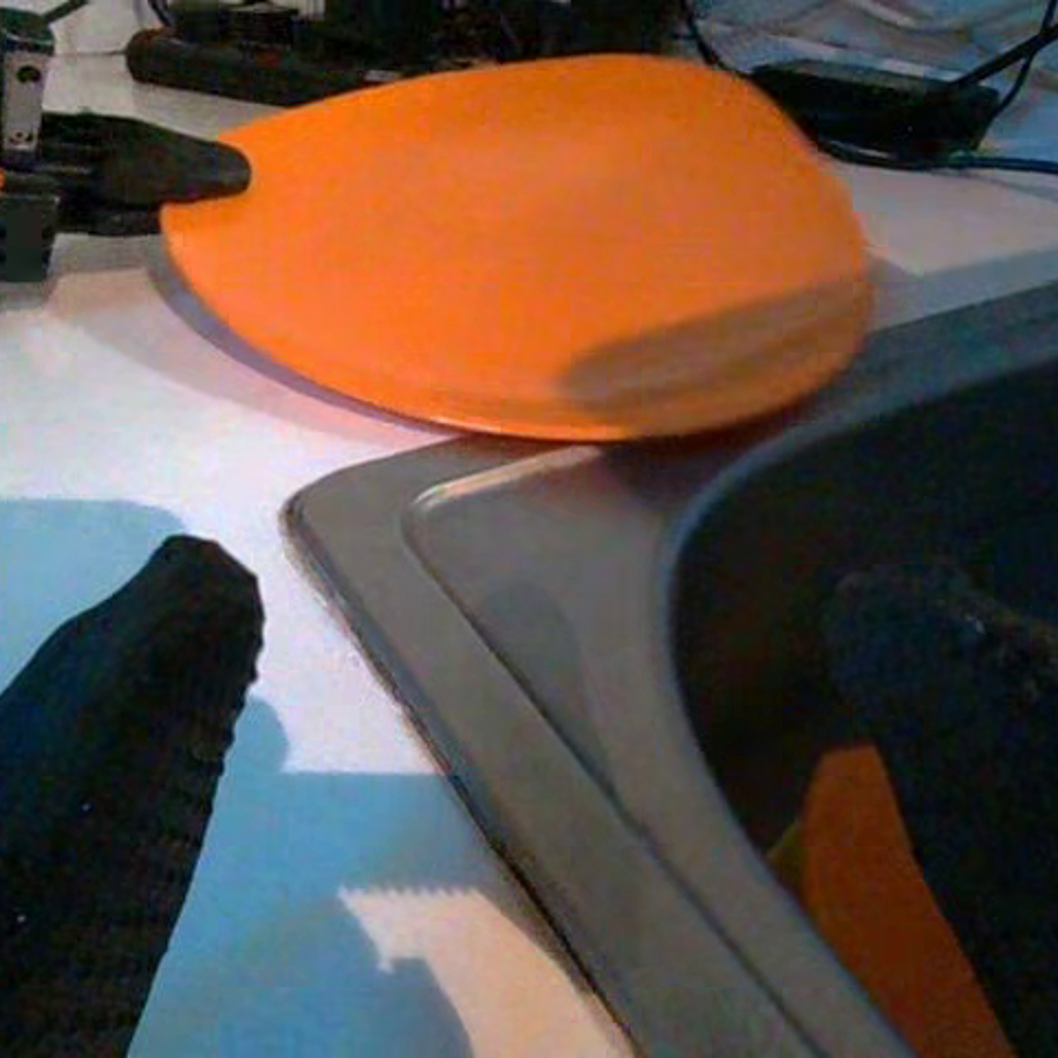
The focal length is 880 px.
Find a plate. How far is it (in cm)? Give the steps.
Location: (523, 232)
Edges: (189, 289), (858, 222)
Apparent span = √((858 - 189)² + (289 - 222)²) = 672 px
Actual span ≈ 23.5 cm
Depth = focal length · actual span / apparent span = 880 · 23.5 / 672 = 30.8 cm
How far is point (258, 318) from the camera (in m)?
0.273
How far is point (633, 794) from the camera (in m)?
0.150
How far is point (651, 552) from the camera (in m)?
0.210
